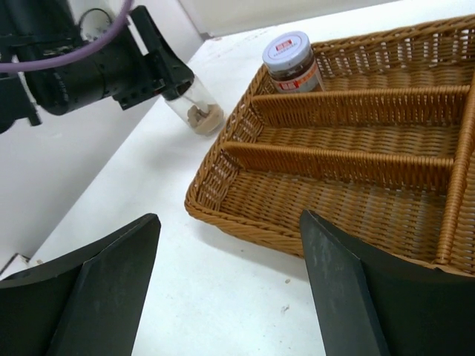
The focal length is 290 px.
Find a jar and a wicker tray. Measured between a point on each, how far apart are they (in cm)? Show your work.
Jar: pixel (287, 57), depth ≈ 35.2 cm
Wicker tray: pixel (358, 155), depth ≈ 27.5 cm
Gap across the image ≈ 13.7 cm
Depth gap = 35.2 - 27.5 = 7.7 cm
Straight-line distance = √(gap across the image² + depth gap²) = √(13.7² + 7.7²) = 15.7 cm
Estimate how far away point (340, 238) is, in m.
0.10
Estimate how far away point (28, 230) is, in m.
0.64
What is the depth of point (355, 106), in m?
0.34
